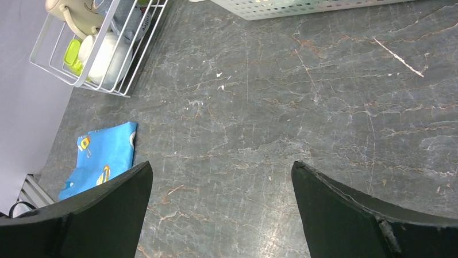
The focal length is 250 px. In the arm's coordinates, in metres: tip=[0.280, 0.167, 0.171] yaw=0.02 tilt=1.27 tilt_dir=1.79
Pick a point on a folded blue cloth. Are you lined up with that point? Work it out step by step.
Folded blue cloth: at (99, 155)
Spot straight below the gripper: (301, 192)
Offset right in the image: about -0.392 m
Offset up in the image: about 0.096 m
Image right, in the arm's axes = (cos(yaw), sin(yaw)) = (cos(0.02), sin(0.02)) = (1.000, 0.020)
Image up, in the arm's axes = (-sin(yaw), cos(yaw)) = (-0.020, 1.000)
Move = offset right * image right + offset up * image up = -0.392 * (1.000, 0.020) + 0.096 * (-0.020, 1.000) = (-0.394, 0.088) m
Goal = tip + move = (0.280, 0.167) + (-0.394, 0.088) = (-0.114, 0.255) m
Distance to move = sqrt((-0.394)^2 + 0.088^2) = 0.404 m
Lined up (within 0.02 m)? 0.404 >= 0.02, so no
